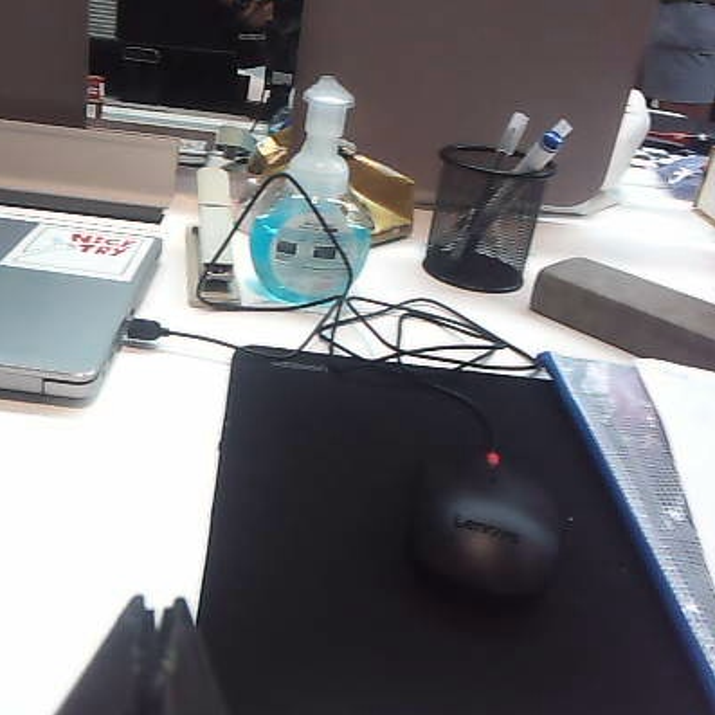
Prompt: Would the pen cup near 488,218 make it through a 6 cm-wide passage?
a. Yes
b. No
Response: b

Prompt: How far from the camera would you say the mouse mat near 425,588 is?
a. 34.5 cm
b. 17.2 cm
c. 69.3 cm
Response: a

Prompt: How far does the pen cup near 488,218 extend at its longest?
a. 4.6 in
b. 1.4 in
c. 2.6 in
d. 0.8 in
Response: a

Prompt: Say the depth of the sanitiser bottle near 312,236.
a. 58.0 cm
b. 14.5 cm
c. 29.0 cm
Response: a

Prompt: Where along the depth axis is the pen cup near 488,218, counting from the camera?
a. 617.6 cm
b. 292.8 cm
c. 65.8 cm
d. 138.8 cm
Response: c

